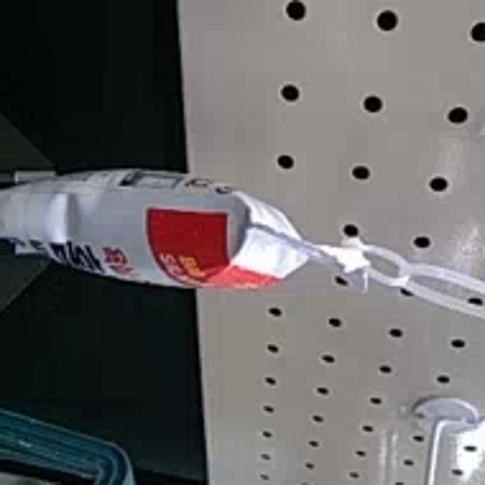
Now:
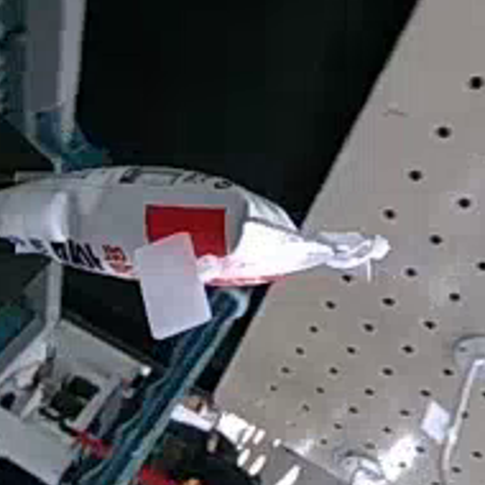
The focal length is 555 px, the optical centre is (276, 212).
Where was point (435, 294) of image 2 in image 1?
[364, 371]
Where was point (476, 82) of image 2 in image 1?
[288, 158]
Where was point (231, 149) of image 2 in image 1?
[99, 288]
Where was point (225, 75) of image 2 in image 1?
hidden
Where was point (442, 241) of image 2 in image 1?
[342, 320]
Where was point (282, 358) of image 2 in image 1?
[254, 466]
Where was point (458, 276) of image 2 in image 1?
[377, 349]
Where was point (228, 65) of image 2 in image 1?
hidden
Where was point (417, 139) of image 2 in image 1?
hidden
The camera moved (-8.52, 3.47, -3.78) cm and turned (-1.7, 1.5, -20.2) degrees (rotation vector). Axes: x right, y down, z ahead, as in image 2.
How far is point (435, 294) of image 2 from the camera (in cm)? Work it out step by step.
Match in image 1: (364, 371)
Lens distortion: small
Without the rotation = (364, 371) rotated by (1.7, -1.5, 20.2) degrees = (292, 371)
Shift in x = 292 − 435 = -143 px
Pixels from centre = 292 − 276 = 16 px
Depth = (focal length × move right − pixels from centre × move ahead) ÷ shift = (555 × (-8.52) − 16 × (-3.78)) ÷ (-143) = (-4728.6 − (-60.48)) ÷ (-143) = -4668.12 ÷ (-143) = 32.6 cm
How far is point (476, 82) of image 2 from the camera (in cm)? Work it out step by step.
Match in image 1: (288, 158)
Lens distortion: small
Without the rotation = (288, 158) rotated by (1.7, -1.5, 20.2) degrees = (295, 147)
Shift in x = 295 − 476 = -181 px
Pixels from centre = 295 − 276 = 19 px
Depth = (focal length × move right − pixels from centre × move ahead) ÷ shift = (555 × (-8.52) − 19 × (-3.78)) ÷ (-181) = (-4728.6 − (-71.82)) ÷ (-181) = -4656.78 ÷ (-181) = 25.7 cm
